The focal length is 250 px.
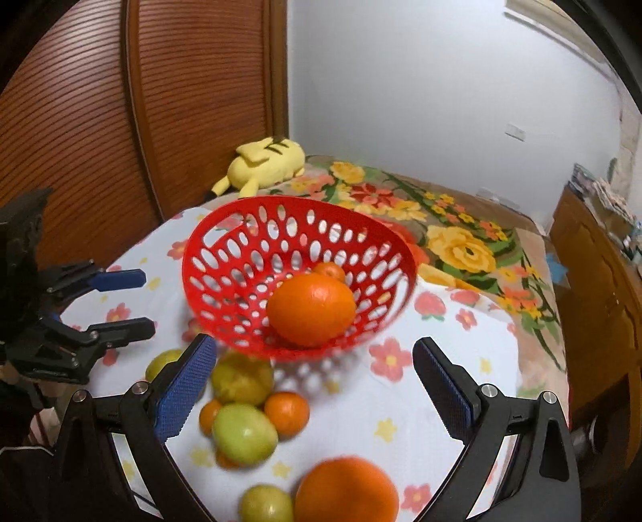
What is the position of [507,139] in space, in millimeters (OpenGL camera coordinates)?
(1432, 934, -1232)

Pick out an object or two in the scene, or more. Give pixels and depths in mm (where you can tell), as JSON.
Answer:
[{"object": "yellow plush toy", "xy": [265, 165], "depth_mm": 968}, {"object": "red perforated basket", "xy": [225, 257]}, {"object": "wooden slatted wall", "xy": [100, 121]}, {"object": "floral blanket", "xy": [462, 237], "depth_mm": 882}, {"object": "small mandarin", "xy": [330, 270]}]

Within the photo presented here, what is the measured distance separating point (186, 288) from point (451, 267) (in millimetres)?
803

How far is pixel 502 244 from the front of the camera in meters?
0.85

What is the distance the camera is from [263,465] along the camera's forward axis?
0.574 feet

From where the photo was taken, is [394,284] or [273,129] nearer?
[394,284]

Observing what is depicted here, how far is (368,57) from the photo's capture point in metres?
1.35

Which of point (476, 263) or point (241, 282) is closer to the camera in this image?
point (241, 282)

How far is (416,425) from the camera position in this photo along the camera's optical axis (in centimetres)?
20.2

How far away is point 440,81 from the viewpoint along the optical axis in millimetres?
1239

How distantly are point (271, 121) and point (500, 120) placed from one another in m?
1.60

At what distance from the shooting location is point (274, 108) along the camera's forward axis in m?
1.07

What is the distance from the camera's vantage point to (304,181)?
3.675 feet

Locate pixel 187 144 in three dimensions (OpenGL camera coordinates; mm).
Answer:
(-483, 462, -770)

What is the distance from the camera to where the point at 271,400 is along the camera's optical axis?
19.3 cm

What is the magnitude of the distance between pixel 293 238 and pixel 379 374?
0.21 m

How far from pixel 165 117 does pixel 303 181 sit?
2.251ft

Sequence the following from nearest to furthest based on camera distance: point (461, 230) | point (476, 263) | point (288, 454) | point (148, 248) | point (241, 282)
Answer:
1. point (288, 454)
2. point (241, 282)
3. point (148, 248)
4. point (476, 263)
5. point (461, 230)
